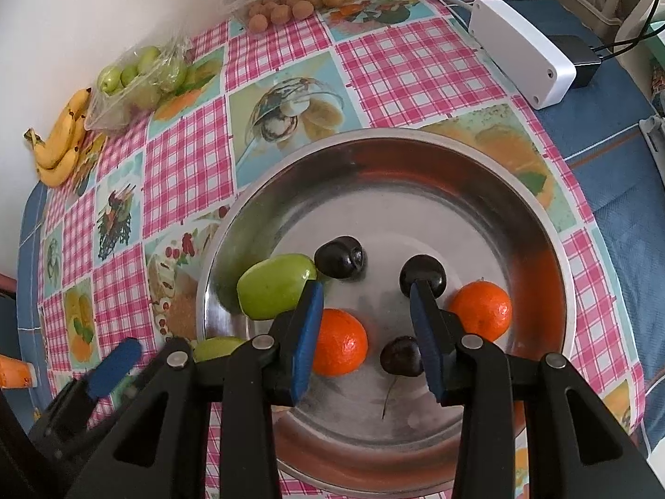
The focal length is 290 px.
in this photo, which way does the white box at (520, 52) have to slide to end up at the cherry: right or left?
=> Left
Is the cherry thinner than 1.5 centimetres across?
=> No
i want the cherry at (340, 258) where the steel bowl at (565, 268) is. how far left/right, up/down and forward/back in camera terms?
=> 12.7 centimetres right, then 0.5 centimetres down, then 3.1 centimetres back
